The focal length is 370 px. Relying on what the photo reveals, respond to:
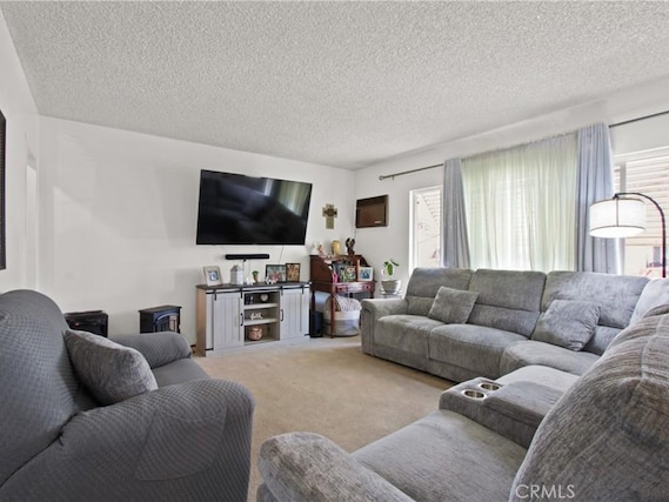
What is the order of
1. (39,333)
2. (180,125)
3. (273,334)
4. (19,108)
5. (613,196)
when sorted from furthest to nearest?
(273,334), (180,125), (613,196), (19,108), (39,333)

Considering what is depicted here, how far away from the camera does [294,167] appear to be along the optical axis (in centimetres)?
520

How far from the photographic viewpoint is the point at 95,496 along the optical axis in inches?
45.2

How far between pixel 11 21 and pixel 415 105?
2790 millimetres

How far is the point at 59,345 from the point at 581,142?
393 cm

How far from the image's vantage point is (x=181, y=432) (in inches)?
50.8

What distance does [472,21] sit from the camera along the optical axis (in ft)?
6.71

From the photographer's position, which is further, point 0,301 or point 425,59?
point 425,59

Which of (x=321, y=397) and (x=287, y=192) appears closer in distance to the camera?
(x=321, y=397)

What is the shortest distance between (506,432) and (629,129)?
2.97 m

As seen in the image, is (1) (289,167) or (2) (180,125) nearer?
(2) (180,125)

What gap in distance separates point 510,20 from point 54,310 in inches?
113

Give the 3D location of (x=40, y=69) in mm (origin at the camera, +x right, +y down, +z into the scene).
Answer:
(-2092, -1289, 2574)

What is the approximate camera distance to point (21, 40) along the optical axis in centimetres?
220

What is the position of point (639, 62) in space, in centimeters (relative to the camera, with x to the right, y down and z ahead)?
(208, -128, 253)

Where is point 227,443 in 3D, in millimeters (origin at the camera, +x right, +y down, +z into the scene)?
(-410, 737, 1396)

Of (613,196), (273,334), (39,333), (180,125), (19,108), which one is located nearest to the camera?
(39,333)

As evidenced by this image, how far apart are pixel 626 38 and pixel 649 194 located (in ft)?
4.73

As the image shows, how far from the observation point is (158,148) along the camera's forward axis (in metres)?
4.14

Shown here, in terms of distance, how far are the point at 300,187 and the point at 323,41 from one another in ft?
8.72

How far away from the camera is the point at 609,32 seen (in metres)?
2.16

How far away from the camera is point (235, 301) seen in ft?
13.9

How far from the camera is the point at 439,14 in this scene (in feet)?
6.49
